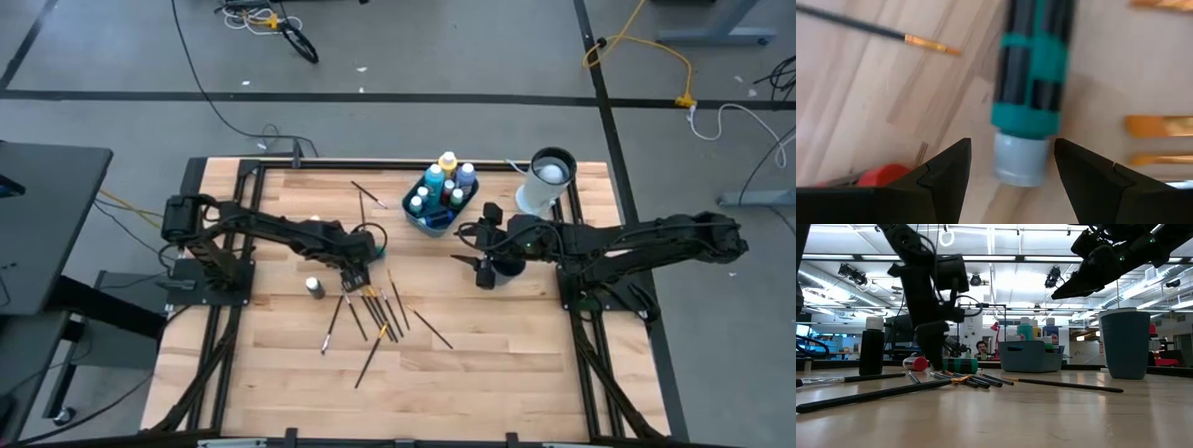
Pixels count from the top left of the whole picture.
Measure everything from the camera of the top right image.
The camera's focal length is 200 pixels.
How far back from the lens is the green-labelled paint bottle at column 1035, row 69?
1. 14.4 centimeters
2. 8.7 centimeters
2

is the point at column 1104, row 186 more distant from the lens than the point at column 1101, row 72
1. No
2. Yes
1

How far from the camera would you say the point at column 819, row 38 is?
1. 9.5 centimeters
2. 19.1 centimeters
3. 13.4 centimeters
3

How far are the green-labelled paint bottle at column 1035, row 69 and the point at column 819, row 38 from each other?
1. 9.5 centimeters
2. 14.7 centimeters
2

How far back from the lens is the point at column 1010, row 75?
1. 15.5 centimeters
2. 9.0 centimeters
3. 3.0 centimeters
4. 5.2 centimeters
2

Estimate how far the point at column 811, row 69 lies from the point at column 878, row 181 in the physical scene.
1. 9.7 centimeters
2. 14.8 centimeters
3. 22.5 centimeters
1

